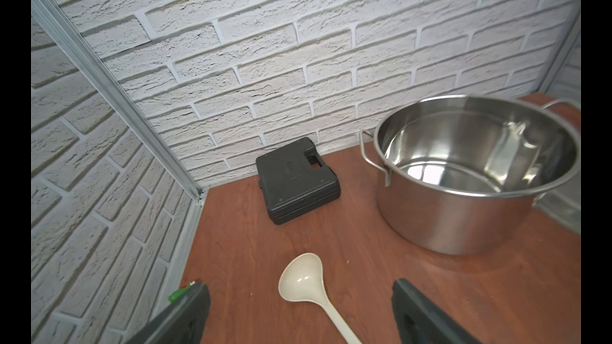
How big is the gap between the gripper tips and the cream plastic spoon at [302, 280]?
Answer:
31.0 cm
